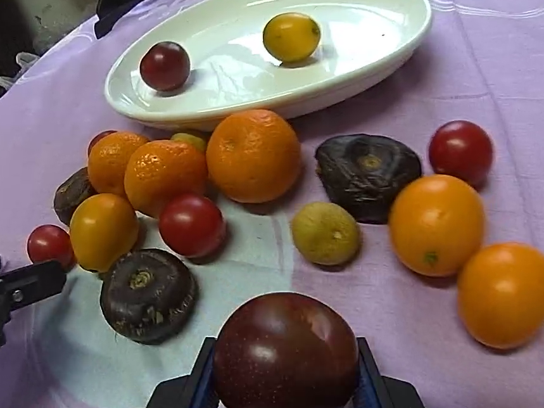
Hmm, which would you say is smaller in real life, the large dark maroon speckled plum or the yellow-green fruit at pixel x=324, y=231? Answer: The yellow-green fruit.
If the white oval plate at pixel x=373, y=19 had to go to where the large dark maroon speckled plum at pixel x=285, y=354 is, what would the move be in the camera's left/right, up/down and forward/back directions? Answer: Left: 73 millimeters, down: 218 millimeters and back: 186 millimeters.
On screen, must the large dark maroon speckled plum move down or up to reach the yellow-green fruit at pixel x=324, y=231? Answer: Up.
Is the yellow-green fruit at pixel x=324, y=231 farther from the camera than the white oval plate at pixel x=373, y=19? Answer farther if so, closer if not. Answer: Closer.
